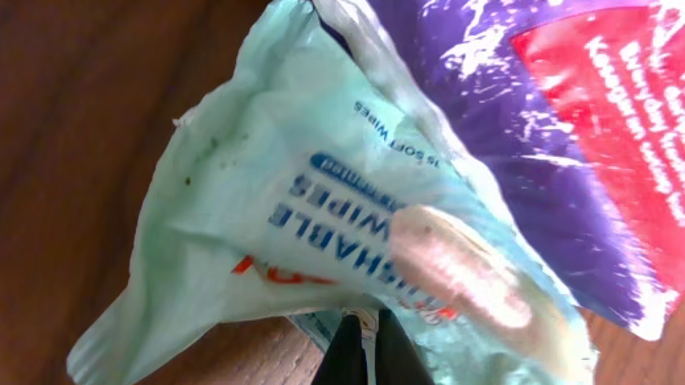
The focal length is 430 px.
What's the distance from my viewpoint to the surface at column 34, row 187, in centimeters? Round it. About 10 cm.
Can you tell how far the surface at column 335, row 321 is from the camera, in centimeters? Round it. About 10 cm.
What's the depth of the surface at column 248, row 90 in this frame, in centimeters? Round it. About 10 cm.
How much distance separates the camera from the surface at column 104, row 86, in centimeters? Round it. About 10 cm.
